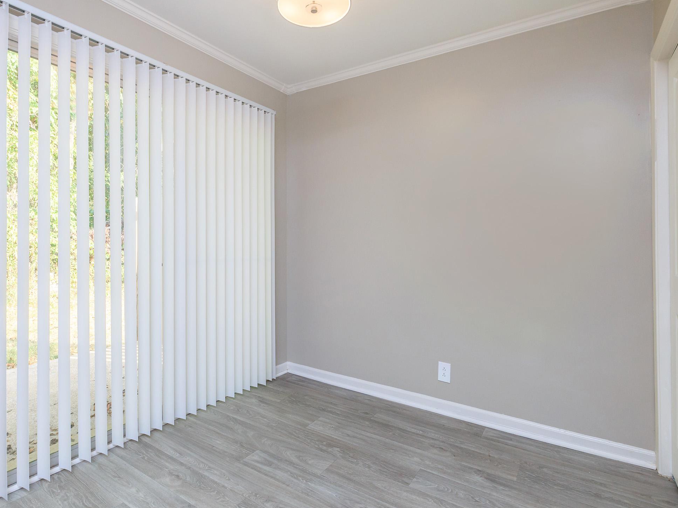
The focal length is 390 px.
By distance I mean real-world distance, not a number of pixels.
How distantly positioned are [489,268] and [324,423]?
1.55 m

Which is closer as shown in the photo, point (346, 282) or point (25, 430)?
point (25, 430)

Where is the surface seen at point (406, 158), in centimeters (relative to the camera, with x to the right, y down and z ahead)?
(51, -73, 299)

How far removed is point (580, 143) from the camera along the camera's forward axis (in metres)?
2.41

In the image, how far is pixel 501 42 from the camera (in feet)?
8.69

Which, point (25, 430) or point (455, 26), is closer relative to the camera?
point (25, 430)

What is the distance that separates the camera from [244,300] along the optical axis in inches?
123

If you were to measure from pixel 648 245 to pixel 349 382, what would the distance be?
2.24m

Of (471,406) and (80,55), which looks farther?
(471,406)

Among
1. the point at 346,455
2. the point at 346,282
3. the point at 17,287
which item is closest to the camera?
the point at 17,287

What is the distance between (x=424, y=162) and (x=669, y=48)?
1388mm

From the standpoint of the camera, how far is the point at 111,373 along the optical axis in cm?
220

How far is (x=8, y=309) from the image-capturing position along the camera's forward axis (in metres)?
1.77

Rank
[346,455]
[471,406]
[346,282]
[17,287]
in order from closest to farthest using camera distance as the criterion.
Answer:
1. [17,287]
2. [346,455]
3. [471,406]
4. [346,282]

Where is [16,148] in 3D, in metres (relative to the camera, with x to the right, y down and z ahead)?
(-1.57, -0.51, 1.80)

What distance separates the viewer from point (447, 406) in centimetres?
284

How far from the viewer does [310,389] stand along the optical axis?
3246 millimetres

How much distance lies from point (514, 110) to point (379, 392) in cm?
228

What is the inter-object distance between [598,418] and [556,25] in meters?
2.39

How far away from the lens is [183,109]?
2.56 metres

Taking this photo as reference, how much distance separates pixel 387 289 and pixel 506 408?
1.15 meters

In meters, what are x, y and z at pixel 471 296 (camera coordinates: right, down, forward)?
(0.92, 0.30, 2.75)

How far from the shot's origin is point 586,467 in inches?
87.4
